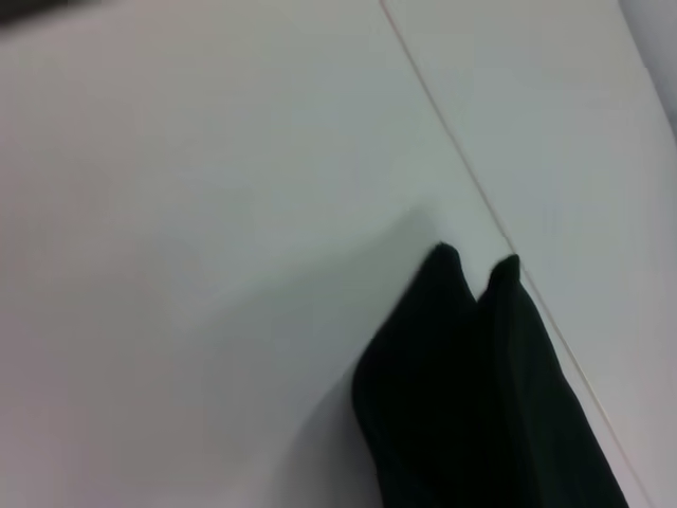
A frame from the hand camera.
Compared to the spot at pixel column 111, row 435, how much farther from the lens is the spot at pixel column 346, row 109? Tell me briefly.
Approximately 0.12m.

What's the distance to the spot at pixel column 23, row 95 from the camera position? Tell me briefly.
It's 0.17m away.

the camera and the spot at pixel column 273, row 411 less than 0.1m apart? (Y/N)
N

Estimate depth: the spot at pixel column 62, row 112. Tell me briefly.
Roughly 0.18m.

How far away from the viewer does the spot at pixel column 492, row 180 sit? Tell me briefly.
0.38m from the camera.

